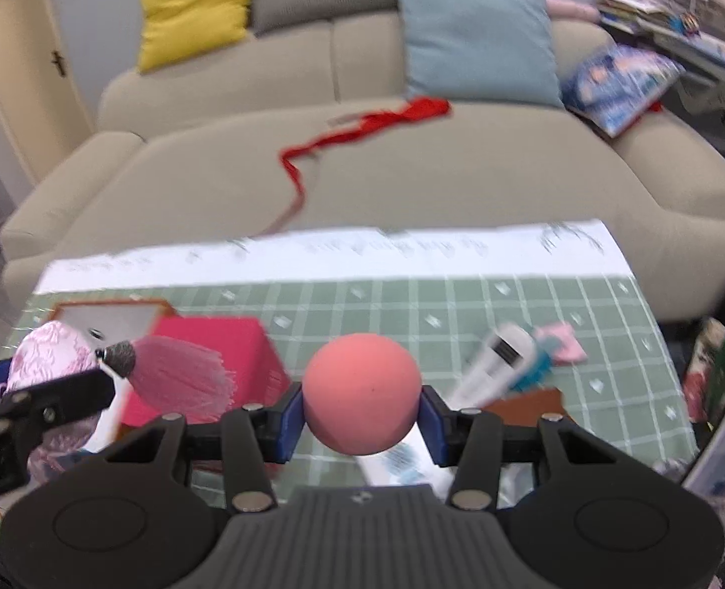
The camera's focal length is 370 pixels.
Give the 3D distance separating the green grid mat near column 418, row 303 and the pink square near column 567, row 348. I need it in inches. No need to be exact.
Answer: 8 inches
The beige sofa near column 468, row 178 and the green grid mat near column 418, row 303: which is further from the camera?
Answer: The beige sofa
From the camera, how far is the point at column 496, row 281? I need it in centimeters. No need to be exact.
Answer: 48 centimeters
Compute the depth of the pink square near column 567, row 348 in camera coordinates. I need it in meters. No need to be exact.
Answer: 0.38 meters
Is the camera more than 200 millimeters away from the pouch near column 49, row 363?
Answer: No
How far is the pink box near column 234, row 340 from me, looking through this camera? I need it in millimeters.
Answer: 309 millimeters
